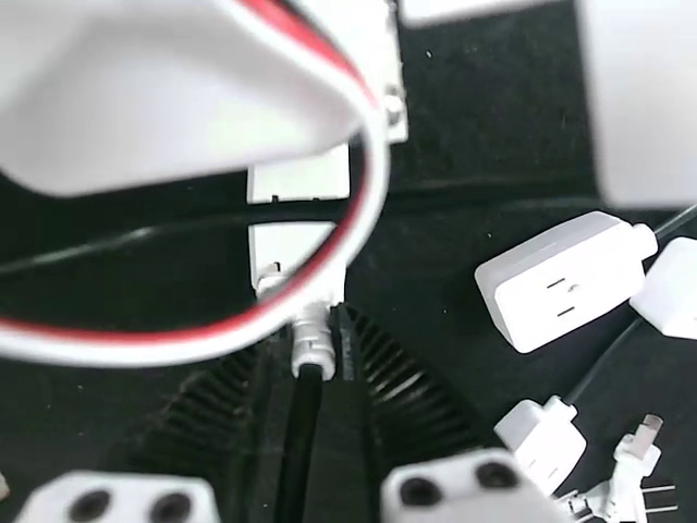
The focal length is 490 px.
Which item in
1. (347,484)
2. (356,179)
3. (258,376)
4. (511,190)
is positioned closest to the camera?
(258,376)

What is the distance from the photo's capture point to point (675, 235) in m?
0.172

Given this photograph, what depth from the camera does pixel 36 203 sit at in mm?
158

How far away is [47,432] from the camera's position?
0.653 feet

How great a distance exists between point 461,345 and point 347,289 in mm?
51

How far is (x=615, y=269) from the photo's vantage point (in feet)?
0.518

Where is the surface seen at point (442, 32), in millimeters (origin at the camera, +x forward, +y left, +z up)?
(142, -28, 64)

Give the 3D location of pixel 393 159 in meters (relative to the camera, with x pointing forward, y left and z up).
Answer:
(0.157, -0.016, 0.030)

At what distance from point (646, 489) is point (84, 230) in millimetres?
267

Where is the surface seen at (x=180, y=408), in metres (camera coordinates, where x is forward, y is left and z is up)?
(0.092, 0.030, -0.028)

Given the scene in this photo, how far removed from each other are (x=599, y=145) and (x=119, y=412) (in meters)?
0.199

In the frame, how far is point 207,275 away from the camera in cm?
17.2

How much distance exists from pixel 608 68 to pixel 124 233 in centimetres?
15.9

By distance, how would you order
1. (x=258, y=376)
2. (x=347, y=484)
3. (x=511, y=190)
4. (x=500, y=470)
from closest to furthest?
(x=500, y=470) → (x=258, y=376) → (x=511, y=190) → (x=347, y=484)

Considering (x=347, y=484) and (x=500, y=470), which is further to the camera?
(x=347, y=484)

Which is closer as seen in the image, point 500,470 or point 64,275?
point 500,470

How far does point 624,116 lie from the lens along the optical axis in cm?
15.4

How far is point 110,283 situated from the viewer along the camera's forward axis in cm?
17.2

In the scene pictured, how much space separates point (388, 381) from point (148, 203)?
0.102 meters

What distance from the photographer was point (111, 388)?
19.1 cm

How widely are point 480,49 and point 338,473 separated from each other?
17.4cm

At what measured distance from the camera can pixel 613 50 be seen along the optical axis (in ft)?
0.477

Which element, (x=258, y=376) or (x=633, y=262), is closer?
(x=258, y=376)
